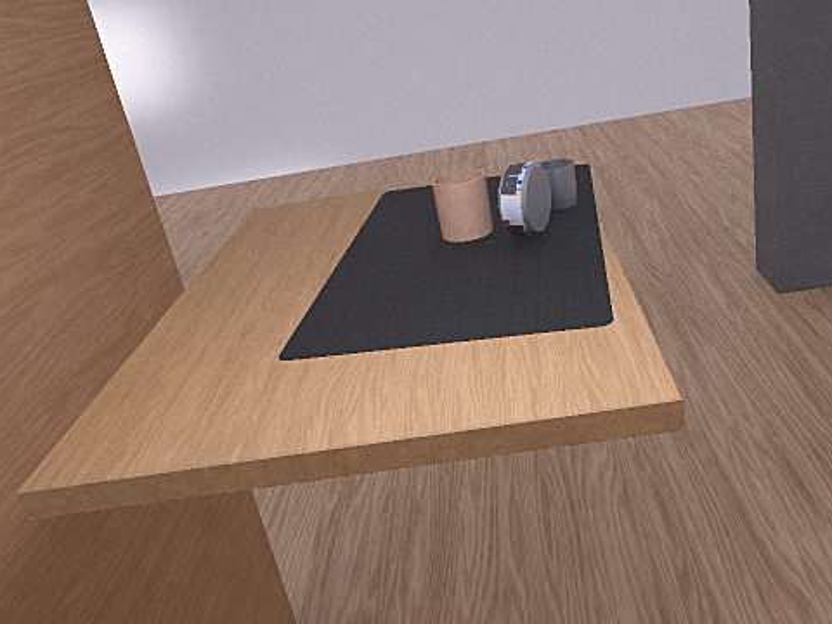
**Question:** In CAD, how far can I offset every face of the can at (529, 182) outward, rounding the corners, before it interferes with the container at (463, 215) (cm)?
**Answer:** 3.5cm

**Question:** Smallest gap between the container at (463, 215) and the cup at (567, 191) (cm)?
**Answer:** 7.5cm

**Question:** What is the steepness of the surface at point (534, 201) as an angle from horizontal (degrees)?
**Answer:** 90 deg

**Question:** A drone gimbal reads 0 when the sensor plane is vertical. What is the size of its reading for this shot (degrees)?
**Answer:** 23 deg

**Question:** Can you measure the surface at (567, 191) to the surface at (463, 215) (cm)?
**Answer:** 14.9cm

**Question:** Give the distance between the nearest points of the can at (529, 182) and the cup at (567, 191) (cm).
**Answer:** 3.9cm

